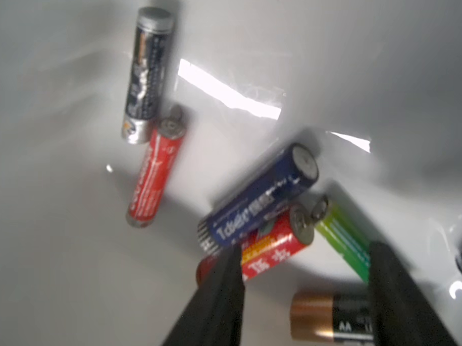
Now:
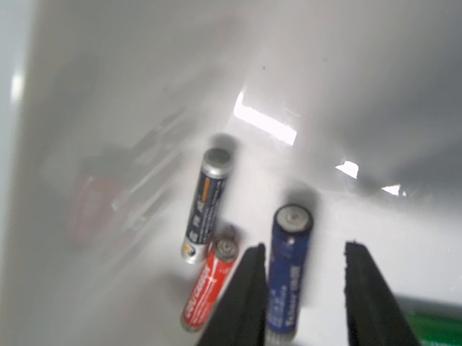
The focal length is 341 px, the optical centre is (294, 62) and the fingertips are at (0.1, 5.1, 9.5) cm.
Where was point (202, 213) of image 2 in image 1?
[140, 79]
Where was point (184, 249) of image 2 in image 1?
[124, 127]
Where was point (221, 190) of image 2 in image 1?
[161, 51]
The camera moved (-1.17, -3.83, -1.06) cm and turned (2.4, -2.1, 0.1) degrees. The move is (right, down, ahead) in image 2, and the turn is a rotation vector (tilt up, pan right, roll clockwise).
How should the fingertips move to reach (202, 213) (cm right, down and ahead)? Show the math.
Match in image 1: (140, 79)
Lens distortion: small
Corrected for the turn = (140, 79) rotated by (-2.4, 2.1, -0.1) degrees = (154, 93)
Shift in y = 93 - 213 = -120 px
Pixels from centre = 93 - 62 = 31 px
Depth = (focal length × move down - pixels from centre × move ahead) / shift = (341 × (-3.83) - 31 × (-1.06)) / (-120) = (-1306.03 - (-32.86)) / (-120) = -1273.17 / (-120) = 10.6 cm
Right of the camera ≈ -2.9 cm
Down from the camera ≈ 4.4 cm
From the fingertips = (right, down, depth) - fingertips = (-2.9, 4.4, 10.6) - (0.1, 5.1, 9.5) = (-3.0, -0.7, 1.1) cm
If I closed now, would that point be between the fingertips? maybe
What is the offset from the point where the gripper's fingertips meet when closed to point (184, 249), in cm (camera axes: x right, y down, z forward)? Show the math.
Match in image 1: (124, 127)
Lens distortion: small
Corrected for the turn = (124, 127) rotated by (-2.4, 2.1, -0.1) degrees = (138, 141)
Shift in y = 141 - 249 = -108 px
Pixels from centre = 141 - 62 = 79 px
Depth = (focal length × move down - pixels from centre × move ahead) / shift = (341 × (-3.83) - 79 × (-1.06)) / (-108) = (-1306.03 - (-83.74)) / (-108) = -1222.29 / (-108) = 11.3 cm
Right of the camera ≈ -3.7 cm
Down from the camera ≈ 5.7 cm
From the fingertips = (right, down, depth) - fingertips = (-3.7, 5.7, 11.3) - (0.1, 5.1, 9.5) = (-3.8, 0.6, 1.8) cm
If I closed now, would that point be between the fingertips? maybe
